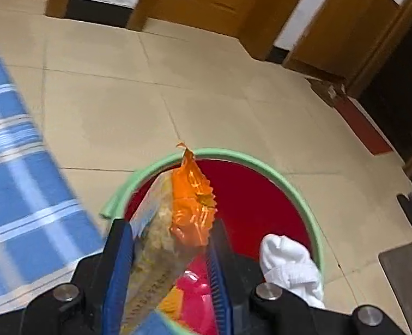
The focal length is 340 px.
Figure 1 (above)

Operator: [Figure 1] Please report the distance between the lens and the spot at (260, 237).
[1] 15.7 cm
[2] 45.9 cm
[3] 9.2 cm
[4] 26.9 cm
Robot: 2
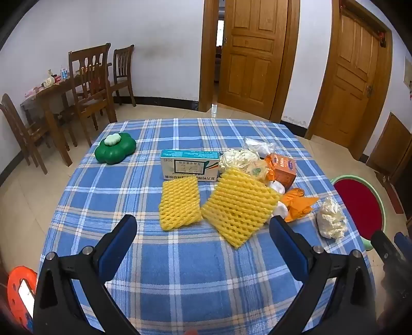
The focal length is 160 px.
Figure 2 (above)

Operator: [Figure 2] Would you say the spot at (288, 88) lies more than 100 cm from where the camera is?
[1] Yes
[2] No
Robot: 1
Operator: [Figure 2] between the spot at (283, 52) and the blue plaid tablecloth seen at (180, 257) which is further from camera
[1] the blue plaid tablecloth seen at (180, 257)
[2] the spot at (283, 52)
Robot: 2
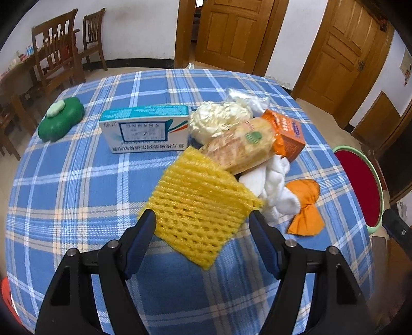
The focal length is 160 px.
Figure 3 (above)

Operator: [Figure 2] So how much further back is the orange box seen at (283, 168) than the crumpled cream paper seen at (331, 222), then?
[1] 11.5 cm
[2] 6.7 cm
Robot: 2
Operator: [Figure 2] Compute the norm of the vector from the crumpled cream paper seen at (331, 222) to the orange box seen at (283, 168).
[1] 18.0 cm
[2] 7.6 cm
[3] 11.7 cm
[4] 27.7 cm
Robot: 3
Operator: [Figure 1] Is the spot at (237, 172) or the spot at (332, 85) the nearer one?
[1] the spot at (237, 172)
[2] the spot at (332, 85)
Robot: 1
